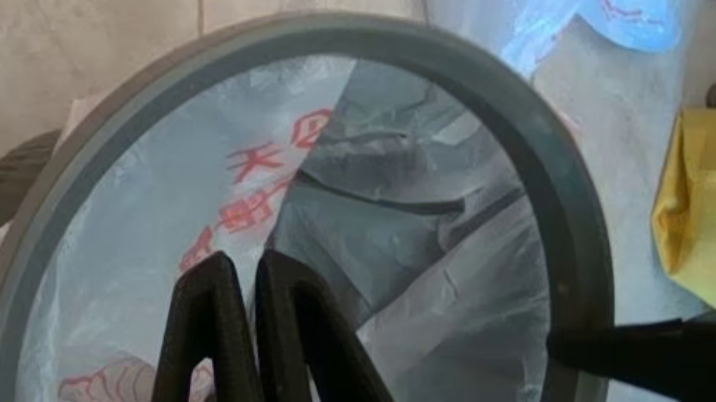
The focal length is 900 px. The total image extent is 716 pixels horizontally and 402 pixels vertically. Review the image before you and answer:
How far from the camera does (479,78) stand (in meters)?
0.33

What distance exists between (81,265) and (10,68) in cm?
29.1

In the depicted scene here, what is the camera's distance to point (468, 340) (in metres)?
0.43

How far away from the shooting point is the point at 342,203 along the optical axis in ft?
1.39

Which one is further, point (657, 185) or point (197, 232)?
point (657, 185)

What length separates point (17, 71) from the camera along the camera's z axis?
549 millimetres

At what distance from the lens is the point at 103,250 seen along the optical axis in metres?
0.31

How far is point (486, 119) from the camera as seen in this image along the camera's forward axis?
0.35 m

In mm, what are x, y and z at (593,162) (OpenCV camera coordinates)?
(196, -29, 847)

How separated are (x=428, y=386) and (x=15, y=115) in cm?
30.9

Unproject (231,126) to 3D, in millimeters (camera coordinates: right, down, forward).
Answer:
(-47, -27, 330)

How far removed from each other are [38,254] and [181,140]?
79 millimetres

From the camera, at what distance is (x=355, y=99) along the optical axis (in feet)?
1.20

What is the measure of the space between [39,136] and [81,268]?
283 mm

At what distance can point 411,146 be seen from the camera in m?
0.39

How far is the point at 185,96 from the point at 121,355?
103mm

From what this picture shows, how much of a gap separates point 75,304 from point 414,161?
0.16 metres

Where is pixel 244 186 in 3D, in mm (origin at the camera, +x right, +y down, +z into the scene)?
(-46, -6, 357)

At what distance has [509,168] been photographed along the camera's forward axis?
0.38 m
